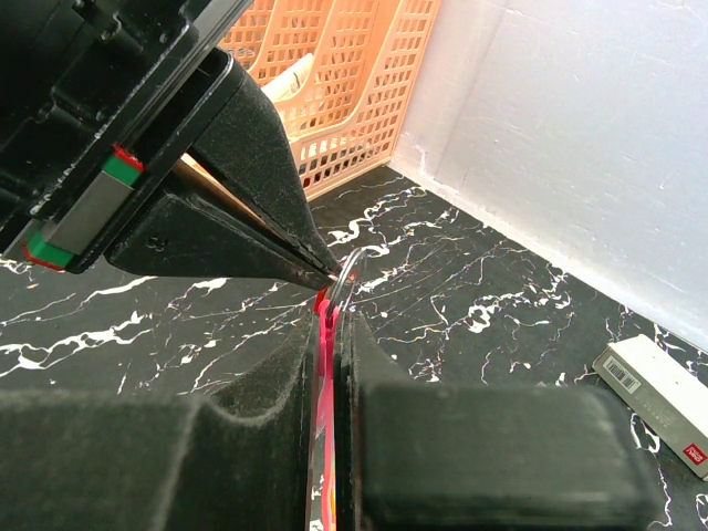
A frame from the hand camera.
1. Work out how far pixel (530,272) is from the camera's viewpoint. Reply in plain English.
It's 51.3 centimetres away.
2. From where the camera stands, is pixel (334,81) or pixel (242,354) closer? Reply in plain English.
Pixel (242,354).
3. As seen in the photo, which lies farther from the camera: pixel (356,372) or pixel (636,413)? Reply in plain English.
The farther one is pixel (636,413).
